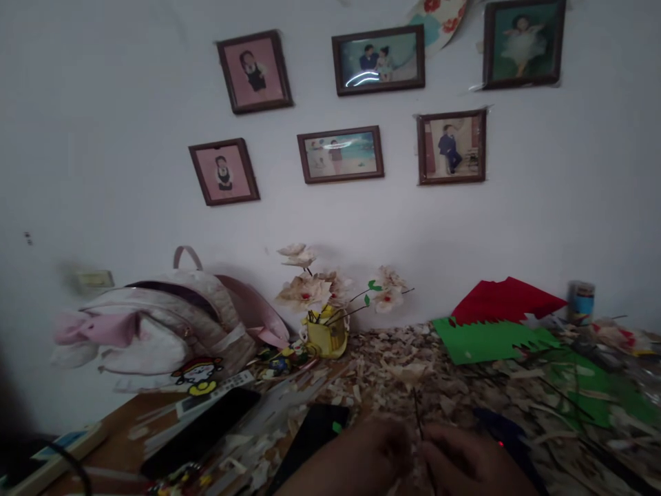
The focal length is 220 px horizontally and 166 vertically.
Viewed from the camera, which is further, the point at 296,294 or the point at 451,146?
the point at 451,146

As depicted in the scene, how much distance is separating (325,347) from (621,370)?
0.617 meters

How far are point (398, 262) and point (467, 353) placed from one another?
30.6 centimetres

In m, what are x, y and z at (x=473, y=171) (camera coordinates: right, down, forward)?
(0.336, -0.240, 0.452)

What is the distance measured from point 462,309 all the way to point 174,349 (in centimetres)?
62.6

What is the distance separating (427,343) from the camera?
50.3cm

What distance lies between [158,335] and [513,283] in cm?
76.8

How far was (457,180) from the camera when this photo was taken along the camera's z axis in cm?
46.6

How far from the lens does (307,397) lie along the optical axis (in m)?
0.428

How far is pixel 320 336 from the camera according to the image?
1.735 ft

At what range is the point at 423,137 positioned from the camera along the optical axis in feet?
1.530

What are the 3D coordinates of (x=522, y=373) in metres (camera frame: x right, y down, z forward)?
(0.358, 0.314, 0.347)

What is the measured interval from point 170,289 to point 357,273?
18.69 inches

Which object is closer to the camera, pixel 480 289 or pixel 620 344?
pixel 620 344

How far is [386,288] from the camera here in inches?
15.05

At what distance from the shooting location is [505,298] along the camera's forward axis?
505mm

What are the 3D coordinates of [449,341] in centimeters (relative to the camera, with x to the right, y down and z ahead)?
(27.9, 29.1, 46.4)

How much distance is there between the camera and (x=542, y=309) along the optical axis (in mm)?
491

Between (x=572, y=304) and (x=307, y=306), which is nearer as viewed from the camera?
(x=307, y=306)

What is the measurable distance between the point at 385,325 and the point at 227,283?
1.562 ft

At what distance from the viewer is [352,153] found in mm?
519
